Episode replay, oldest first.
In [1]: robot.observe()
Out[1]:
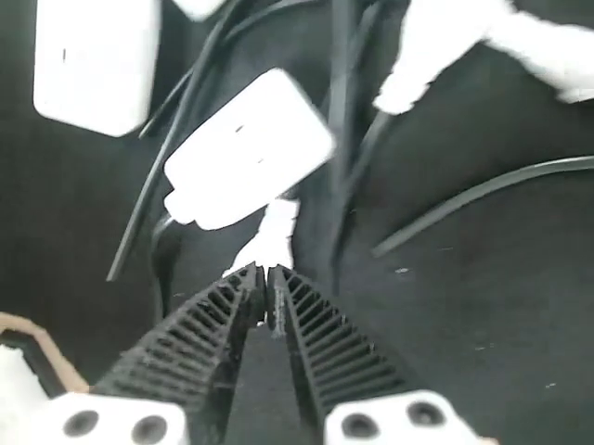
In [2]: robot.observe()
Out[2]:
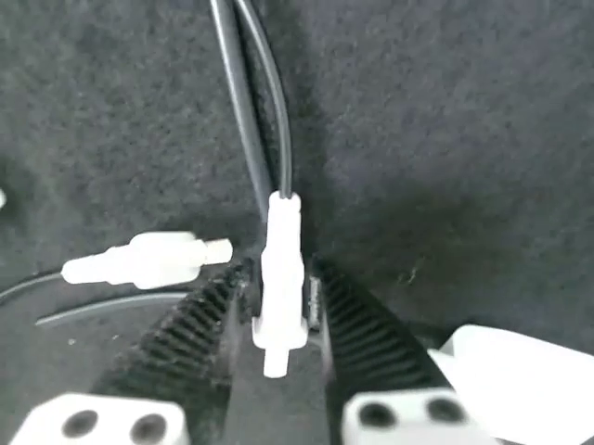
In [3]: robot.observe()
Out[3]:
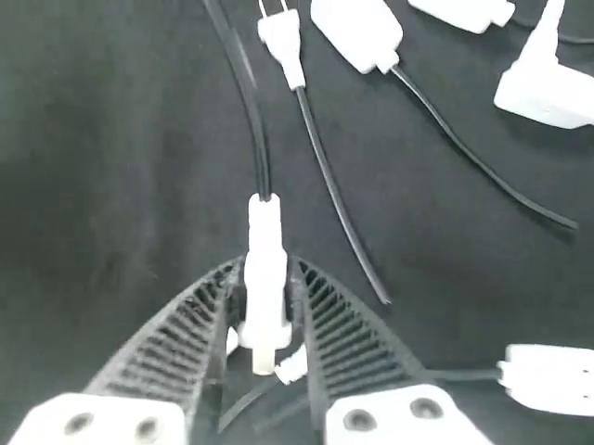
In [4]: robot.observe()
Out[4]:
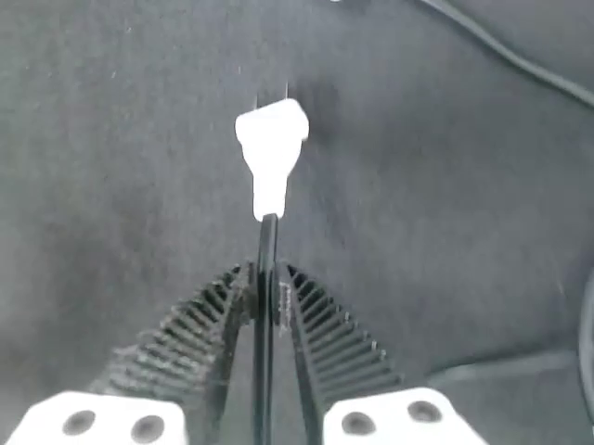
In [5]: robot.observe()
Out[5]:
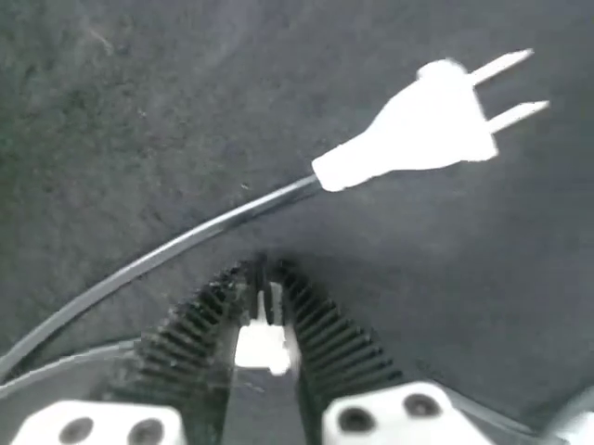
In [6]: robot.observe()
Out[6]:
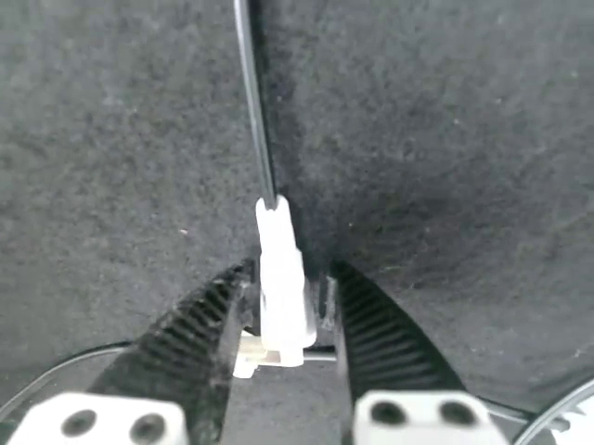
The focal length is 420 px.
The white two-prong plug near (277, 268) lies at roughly 4.2 inches from the camera.
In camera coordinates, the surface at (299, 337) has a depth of 4.6 inches.
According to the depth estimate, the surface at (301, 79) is 3.1 inches from the camera.
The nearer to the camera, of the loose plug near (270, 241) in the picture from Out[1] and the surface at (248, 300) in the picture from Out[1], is the surface at (248, 300) in the picture from Out[1].
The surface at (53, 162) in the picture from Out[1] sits 5.8 inches from the camera.
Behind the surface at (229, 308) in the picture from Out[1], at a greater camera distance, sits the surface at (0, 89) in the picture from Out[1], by 1.1 inches.
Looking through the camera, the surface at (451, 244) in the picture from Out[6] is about 4.1 inches away.
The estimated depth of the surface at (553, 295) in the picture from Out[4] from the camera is 7.0 inches.
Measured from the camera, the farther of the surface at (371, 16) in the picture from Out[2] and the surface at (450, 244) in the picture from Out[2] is the surface at (450, 244) in the picture from Out[2].
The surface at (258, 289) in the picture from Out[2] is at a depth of 4.6 inches.
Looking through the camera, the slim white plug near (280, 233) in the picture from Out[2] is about 4.1 inches away.
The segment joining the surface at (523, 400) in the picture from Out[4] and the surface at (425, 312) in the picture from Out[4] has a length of 2.5 inches.
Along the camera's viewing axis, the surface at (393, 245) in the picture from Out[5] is 5.1 inches out.
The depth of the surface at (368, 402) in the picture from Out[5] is 3.1 inches.
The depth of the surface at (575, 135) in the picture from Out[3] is 9.5 inches.
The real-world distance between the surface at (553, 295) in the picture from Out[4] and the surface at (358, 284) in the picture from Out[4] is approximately 3.2 inches.
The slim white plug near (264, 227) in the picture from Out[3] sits 4.9 inches from the camera.
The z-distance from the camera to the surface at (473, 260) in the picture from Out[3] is 9.0 inches.
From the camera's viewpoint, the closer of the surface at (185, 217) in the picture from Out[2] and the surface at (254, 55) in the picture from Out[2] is the surface at (254, 55) in the picture from Out[2].
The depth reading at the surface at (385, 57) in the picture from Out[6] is 3.0 inches.
